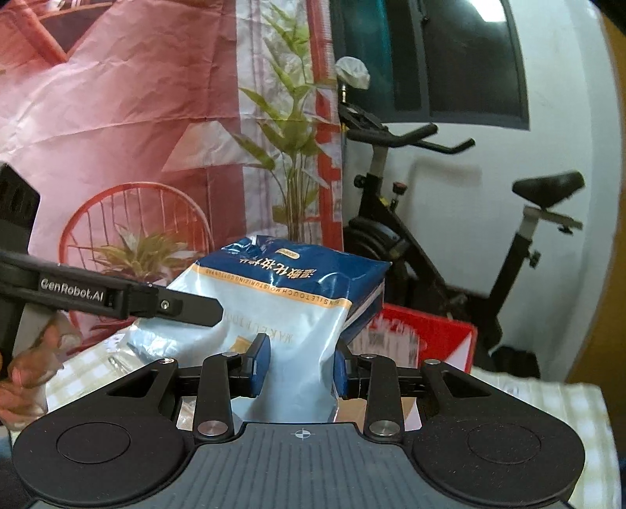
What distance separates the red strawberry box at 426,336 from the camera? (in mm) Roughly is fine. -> 364
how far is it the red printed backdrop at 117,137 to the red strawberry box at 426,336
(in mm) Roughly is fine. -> 728
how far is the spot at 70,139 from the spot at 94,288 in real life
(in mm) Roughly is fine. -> 608
